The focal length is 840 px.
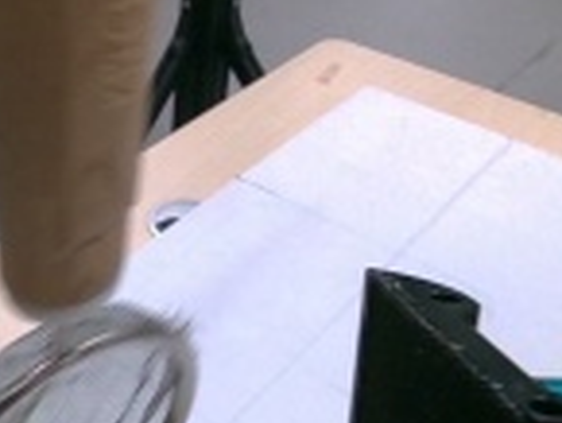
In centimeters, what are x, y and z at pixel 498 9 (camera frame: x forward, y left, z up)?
(270.3, -60.2, 57.6)

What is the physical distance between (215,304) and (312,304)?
6.0cm

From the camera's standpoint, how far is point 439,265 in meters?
0.590

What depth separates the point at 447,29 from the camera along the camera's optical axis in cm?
254.8

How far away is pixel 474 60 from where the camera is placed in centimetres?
241.6

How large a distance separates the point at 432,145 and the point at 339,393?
290 millimetres

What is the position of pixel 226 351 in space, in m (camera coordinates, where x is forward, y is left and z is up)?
(0.491, 0.032, -0.081)

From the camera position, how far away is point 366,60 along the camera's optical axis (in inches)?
33.66

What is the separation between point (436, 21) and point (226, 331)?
2215mm

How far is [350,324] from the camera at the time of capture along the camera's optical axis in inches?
20.82

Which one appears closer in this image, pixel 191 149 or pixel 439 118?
pixel 191 149

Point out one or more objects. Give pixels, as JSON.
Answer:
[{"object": "wooden handle", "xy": [67, 64]}]

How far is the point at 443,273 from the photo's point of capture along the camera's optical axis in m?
0.583

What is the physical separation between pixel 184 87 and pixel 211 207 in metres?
1.079

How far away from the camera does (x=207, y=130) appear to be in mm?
715

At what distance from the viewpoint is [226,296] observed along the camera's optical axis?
0.529 metres
